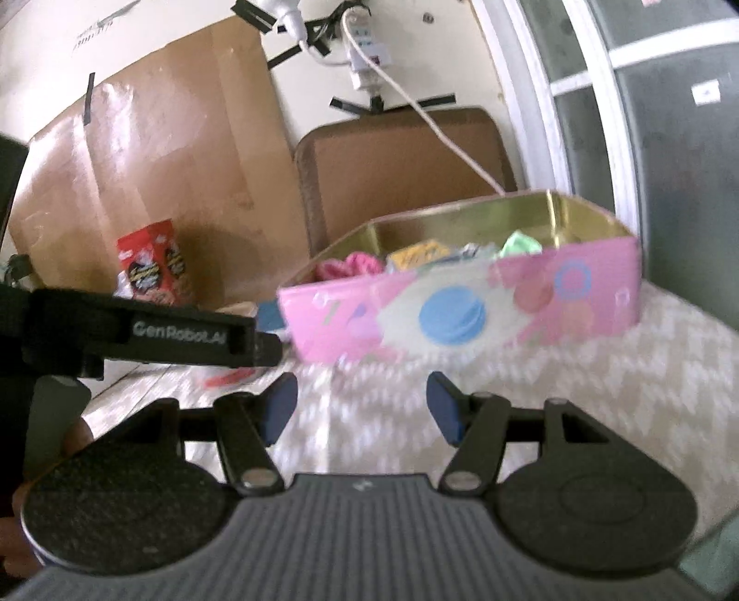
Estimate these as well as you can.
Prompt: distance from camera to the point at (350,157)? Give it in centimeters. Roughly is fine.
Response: approximately 54 cm

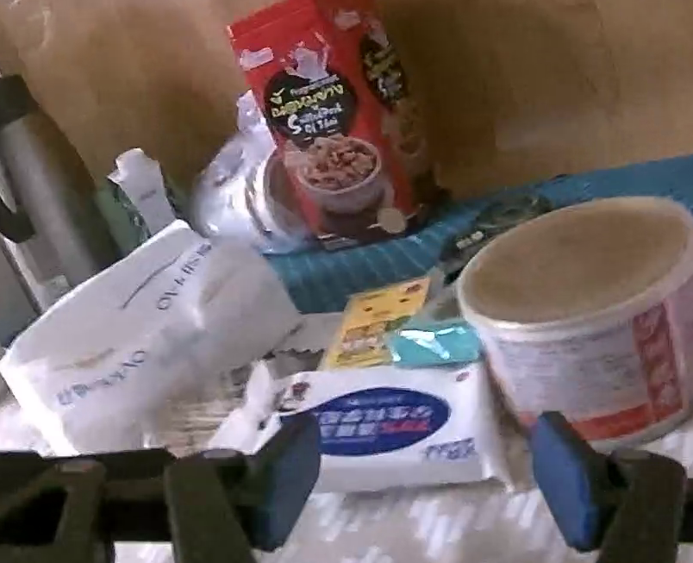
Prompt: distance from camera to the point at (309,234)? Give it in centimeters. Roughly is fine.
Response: approximately 51 cm

